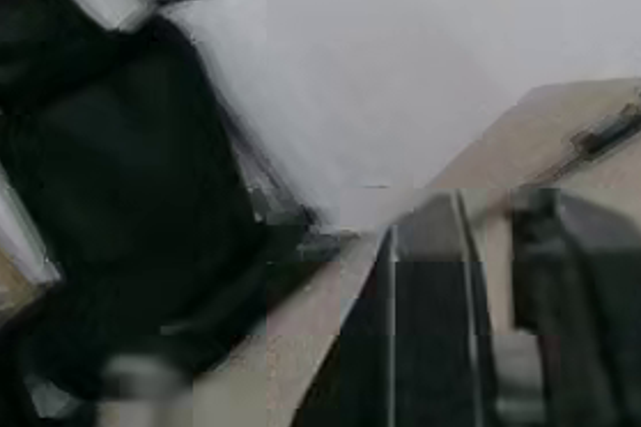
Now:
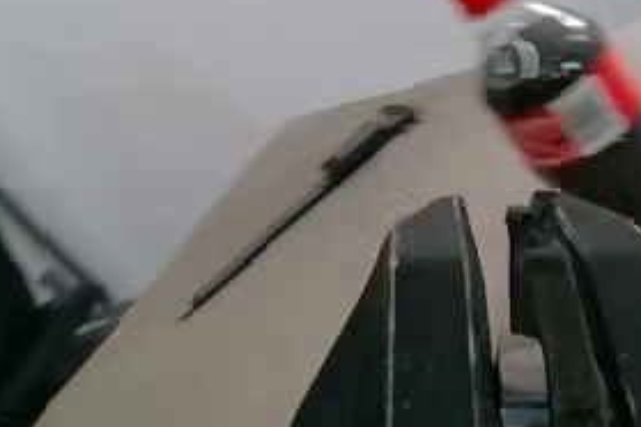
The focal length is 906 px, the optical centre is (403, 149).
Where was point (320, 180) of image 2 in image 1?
[571, 152]
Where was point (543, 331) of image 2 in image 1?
on the gripper
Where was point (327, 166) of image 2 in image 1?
[582, 140]
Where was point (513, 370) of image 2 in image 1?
on the gripper
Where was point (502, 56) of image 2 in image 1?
out of view
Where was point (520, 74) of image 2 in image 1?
out of view
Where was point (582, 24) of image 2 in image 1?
out of view
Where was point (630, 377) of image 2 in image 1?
on the gripper
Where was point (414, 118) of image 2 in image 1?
out of view
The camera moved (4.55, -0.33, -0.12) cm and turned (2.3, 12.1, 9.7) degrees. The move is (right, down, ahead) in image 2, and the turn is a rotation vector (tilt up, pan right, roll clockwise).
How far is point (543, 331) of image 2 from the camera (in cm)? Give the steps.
In image 1: it moves with the camera, so can't triangulate
Depth: about 7.1 cm
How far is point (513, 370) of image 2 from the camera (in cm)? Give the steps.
In image 1: it moves with the camera, so can't triangulate
Depth: about 7.0 cm
